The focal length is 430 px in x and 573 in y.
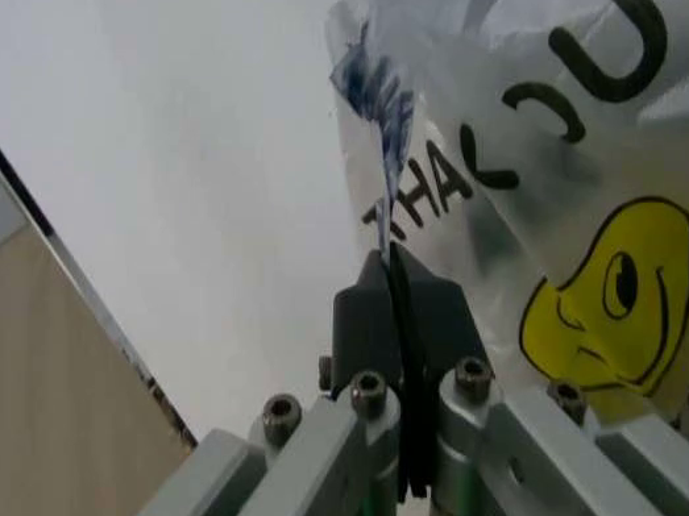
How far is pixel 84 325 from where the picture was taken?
1972 millimetres

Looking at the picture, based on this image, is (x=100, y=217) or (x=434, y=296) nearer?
(x=434, y=296)

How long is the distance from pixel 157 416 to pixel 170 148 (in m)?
1.861

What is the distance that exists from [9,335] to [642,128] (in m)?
2.248

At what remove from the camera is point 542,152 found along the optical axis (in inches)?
8.06

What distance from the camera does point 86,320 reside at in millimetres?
1981

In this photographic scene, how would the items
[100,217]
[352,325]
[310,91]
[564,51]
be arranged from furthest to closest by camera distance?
[100,217] → [310,91] → [564,51] → [352,325]

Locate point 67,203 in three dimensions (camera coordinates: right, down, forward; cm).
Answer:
(-45.1, -6.7, 69.1)

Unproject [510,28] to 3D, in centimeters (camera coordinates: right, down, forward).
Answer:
(7.7, -8.0, 19.9)

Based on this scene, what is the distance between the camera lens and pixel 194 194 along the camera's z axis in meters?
0.476

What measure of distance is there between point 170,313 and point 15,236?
176.4 centimetres

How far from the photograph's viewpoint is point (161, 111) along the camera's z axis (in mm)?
449

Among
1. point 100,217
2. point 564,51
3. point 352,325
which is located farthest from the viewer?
point 100,217

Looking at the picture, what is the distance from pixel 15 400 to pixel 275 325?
183.8 centimetres

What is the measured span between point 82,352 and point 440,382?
2231 millimetres

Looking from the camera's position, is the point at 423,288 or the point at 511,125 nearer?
the point at 423,288

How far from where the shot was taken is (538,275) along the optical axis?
22.1cm

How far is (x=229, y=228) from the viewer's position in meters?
0.460

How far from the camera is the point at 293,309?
17.71 inches

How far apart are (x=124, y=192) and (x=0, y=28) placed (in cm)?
24.5

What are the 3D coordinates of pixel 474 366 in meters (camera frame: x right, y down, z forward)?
(0.029, 0.018, 0.094)

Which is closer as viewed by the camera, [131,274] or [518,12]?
[518,12]

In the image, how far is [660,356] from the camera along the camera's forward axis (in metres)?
0.202
